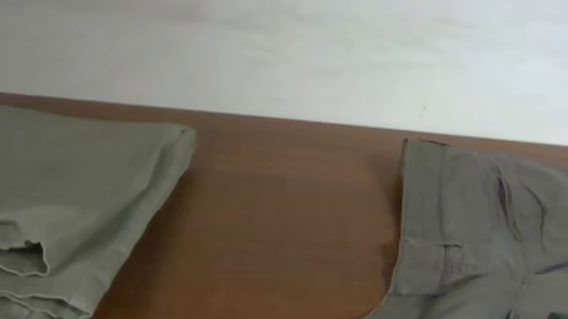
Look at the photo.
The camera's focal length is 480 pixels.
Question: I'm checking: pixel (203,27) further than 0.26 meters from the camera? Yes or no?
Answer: yes

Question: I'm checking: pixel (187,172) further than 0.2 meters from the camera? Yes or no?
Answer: yes

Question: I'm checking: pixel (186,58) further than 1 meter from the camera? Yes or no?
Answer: no

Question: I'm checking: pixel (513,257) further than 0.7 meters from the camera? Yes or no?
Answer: no

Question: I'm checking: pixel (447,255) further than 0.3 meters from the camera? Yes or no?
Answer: yes

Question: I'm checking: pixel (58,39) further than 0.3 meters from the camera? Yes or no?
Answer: yes

